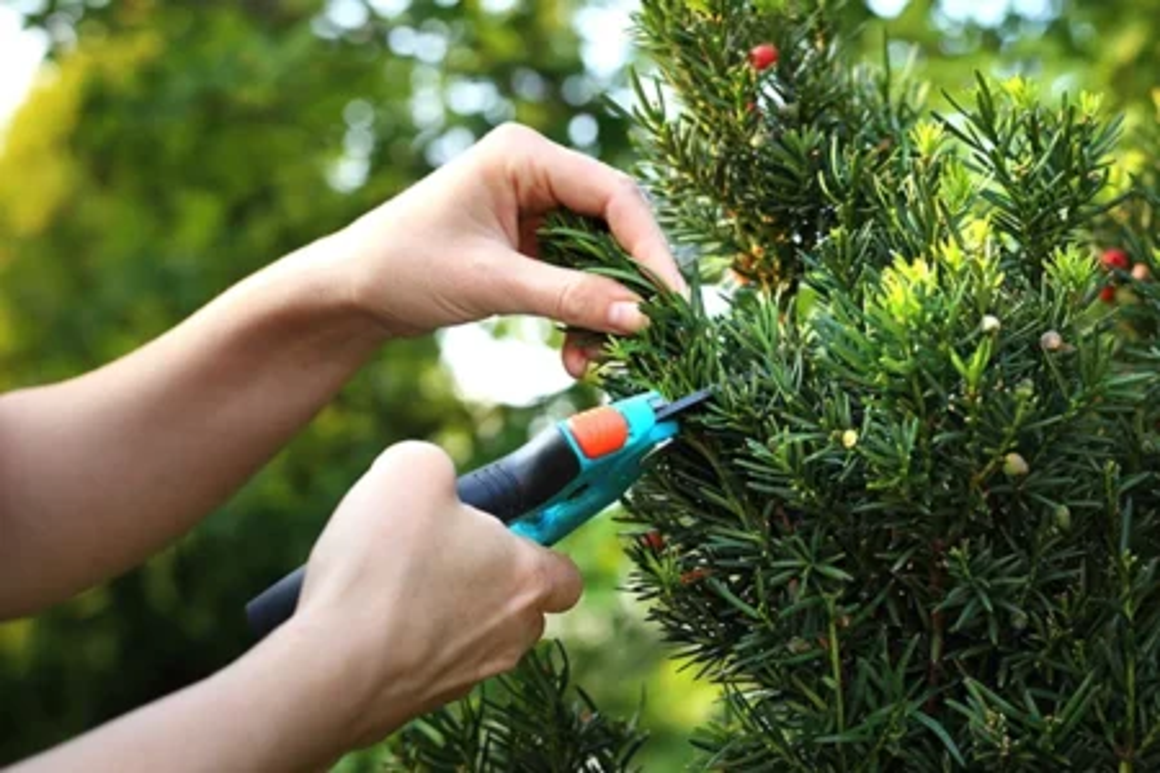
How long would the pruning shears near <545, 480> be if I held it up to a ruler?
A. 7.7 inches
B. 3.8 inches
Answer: A.
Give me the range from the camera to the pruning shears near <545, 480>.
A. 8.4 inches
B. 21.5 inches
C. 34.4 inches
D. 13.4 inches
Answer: C.
